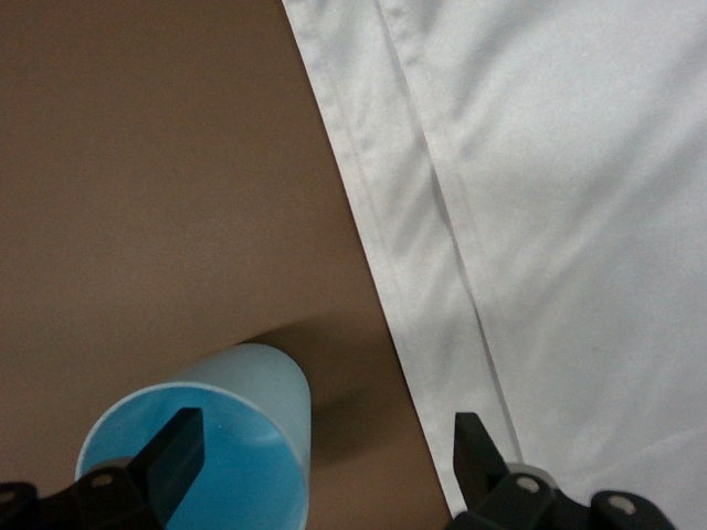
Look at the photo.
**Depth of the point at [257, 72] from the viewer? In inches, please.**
8.0 inches

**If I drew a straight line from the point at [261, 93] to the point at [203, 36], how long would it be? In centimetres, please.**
3.8 centimetres

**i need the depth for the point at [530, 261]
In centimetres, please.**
20.8 centimetres

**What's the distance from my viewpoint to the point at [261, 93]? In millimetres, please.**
204 millimetres

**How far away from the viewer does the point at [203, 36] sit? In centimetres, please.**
20.2 centimetres

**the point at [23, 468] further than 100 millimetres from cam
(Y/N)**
Y

